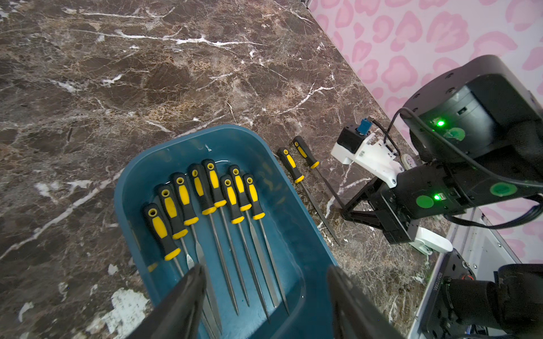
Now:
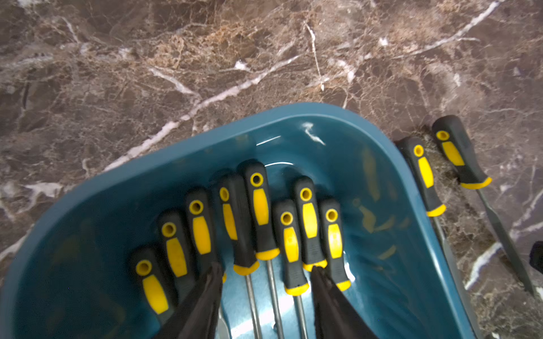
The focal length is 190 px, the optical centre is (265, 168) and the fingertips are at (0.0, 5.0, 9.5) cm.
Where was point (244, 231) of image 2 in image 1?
[207, 191]
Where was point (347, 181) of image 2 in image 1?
[255, 165]
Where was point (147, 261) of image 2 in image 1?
[154, 209]
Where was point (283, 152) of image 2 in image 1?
[223, 155]
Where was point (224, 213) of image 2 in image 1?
[195, 182]
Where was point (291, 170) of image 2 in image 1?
[228, 164]
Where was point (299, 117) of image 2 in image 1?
[225, 130]
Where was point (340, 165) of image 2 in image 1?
[250, 157]
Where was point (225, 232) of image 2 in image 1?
[196, 193]
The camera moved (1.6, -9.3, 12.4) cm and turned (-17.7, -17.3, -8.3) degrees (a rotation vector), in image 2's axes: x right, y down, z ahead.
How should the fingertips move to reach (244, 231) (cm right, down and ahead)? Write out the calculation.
In image 1: (207, 191)
Lens distortion: small
Without the rotation = (207, 191) rotated by (17.7, 17.3, 8.3) degrees = (268, 127)
Disparity in y = 127 − 231 = -104 px
Pixels from centre = 127 − 168 = -41 px
Depth = (focal length × move down − pixels from centre × move ahead) / disparity = (190 × (-9.3) − (-41) × 12.4) / (-104) = (-1767 − (-508.4)) / (-104) = -1258.6 / (-104) = 12.1 cm
Right of the camera ≈ -1.3 cm
Down from the camera ≈ 3.8 cm
Offset = (right, down, depth) − fingertips = (-1.3, 3.8, 12.1) − (0.0, 5.0, 9.5) = (-1.3, -1.2, 2.6) cm
If I closed now, would that point be between the fingertips? no
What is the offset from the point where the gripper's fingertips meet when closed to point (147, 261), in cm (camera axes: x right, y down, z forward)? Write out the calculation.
In image 1: (154, 209)
Lens distortion: small
Without the rotation = (154, 209) rotated by (17.7, 17.3, 8.3) degrees = (222, 138)
Disparity in y = 138 − 261 = -123 px
Pixels from centre = 138 − 168 = -30 px
Depth = (focal length × move down − pixels from centre × move ahead) / disparity = (190 × (-9.3) − (-30) × 12.4) / (-123) = (-1767 − (-372)) / (-123) = -1395 / (-123) = 11.3 cm
Right of the camera ≈ -7.0 cm
Down from the camera ≈ 5.2 cm
Offset = (right, down, depth) − fingertips = (-7.0, 5.2, 11.3) − (0.0, 5.0, 9.5) = (-7.0, 0.2, 1.8) cm
If I closed now, would that point be between the fingertips? no
